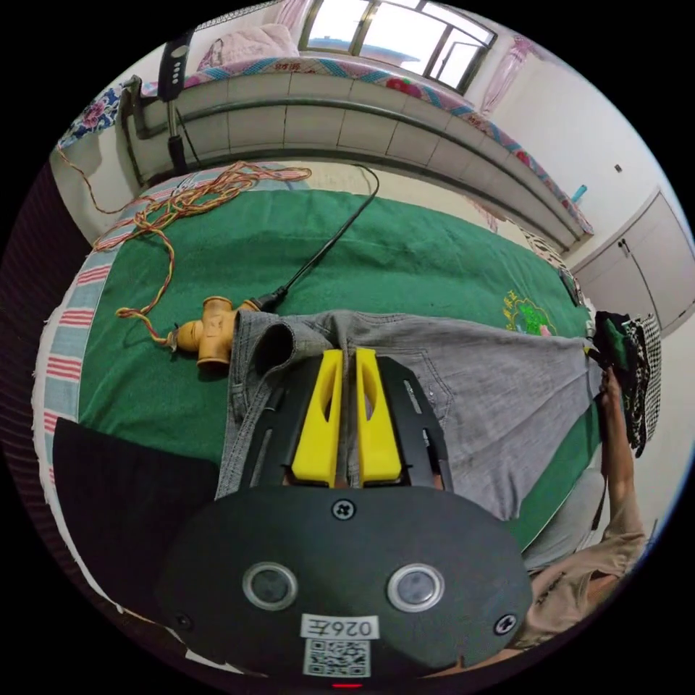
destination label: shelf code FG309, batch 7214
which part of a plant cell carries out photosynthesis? the chloroplast
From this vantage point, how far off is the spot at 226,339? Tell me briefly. Estimated at 8.9 inches.
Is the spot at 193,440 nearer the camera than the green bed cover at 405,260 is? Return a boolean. True
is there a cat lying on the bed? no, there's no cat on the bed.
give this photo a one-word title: laundry
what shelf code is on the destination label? FG309
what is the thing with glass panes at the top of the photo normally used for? letting in light and air
